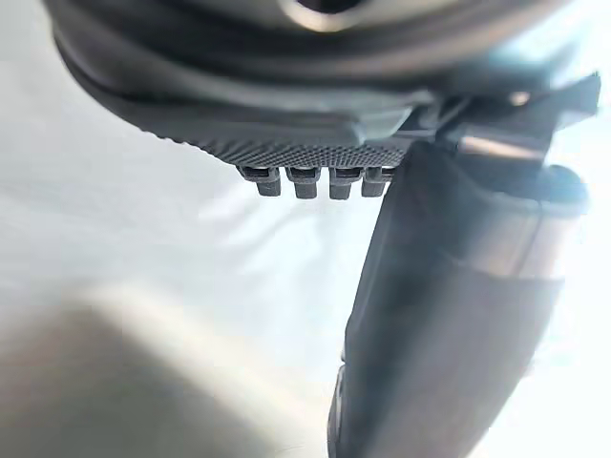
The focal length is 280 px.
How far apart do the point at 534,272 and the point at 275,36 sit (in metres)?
0.046

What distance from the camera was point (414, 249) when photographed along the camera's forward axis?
0.045 metres

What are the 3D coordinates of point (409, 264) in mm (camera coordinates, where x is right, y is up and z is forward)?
(14, -4, 46)

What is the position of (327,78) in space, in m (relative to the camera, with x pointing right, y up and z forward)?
(0.001, 0.023, 0.040)

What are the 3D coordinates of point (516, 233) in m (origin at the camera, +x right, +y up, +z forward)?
(0.025, 0.001, 0.037)

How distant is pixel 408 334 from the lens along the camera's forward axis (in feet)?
0.152

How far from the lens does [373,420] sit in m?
0.054

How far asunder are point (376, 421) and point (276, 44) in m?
0.064

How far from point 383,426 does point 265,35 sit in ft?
0.216

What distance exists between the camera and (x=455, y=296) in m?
0.042

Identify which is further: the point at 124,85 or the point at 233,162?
the point at 233,162

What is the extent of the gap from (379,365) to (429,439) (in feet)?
0.051

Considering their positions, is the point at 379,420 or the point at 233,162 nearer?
the point at 379,420

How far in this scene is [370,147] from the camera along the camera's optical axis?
5.1cm

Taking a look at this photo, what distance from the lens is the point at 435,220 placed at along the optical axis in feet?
0.136

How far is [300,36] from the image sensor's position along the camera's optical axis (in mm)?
37

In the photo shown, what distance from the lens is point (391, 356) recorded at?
49 millimetres

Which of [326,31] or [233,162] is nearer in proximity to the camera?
[326,31]

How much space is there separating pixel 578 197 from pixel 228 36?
0.050 metres

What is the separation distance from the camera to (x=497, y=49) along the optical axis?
0.037m

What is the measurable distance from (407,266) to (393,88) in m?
0.027
